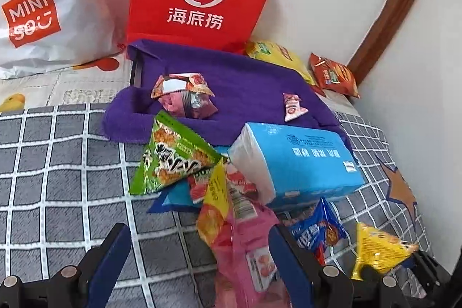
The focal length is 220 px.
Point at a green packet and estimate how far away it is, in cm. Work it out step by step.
Pixel: (172, 159)
Endpoints: (150, 193), (193, 131)
Span in pixels = √((193 - 150)² + (193 - 131)²) = 75 px
True span ≈ 6.7 cm
Distance from the camera = focal length · true span / span in pixels = 220 · 6.7 / 75 = 19.7 cm
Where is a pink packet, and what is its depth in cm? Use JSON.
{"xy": [248, 279], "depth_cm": 12.6}
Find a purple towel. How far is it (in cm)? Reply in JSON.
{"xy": [240, 87], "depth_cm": 36.5}
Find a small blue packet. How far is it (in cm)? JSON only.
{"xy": [316, 232], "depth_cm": 19.0}
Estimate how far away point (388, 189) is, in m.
0.32
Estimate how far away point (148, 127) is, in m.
0.22
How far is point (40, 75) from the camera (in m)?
0.28
